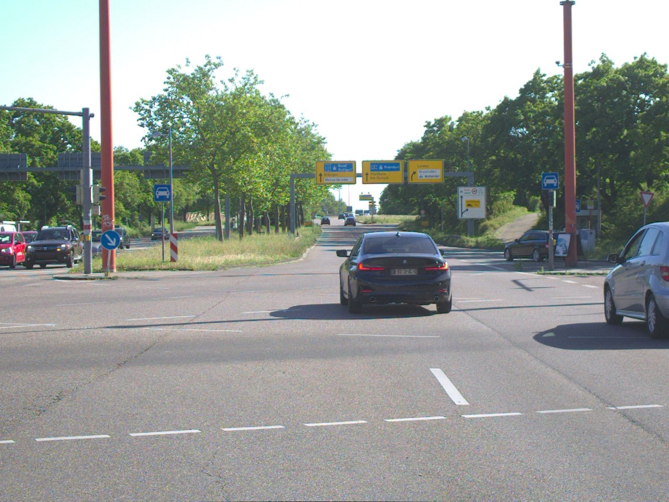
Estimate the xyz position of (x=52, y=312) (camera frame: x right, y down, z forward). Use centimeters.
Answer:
(-500, 109, 2530)

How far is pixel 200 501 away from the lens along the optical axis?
826 cm

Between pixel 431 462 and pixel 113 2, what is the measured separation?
1579 inches

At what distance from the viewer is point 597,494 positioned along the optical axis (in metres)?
8.47

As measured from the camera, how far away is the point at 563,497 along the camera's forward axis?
8.45m

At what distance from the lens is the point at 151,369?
15477mm

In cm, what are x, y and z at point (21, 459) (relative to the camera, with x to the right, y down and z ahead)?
(-216, 143, 985)

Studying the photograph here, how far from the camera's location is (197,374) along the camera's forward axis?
1500cm

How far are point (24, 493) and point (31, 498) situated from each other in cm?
22

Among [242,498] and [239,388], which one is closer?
[242,498]

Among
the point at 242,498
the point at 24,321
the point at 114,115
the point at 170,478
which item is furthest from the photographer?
the point at 114,115

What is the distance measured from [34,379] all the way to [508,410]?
16.5 ft

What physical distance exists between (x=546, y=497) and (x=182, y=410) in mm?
4584

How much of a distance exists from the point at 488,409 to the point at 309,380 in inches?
106

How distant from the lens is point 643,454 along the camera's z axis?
33.1 feet

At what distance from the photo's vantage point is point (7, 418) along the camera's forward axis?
1172cm

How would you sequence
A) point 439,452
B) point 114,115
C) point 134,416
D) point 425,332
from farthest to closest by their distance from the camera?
point 114,115, point 425,332, point 134,416, point 439,452

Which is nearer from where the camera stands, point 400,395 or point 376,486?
point 376,486

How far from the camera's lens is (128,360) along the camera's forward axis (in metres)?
16.5

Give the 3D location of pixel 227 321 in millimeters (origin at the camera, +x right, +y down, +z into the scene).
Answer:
(-1735, 1130, 23126)

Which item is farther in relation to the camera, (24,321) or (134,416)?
(24,321)

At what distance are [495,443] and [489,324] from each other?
39.5 feet

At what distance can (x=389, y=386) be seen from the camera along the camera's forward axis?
45.9ft
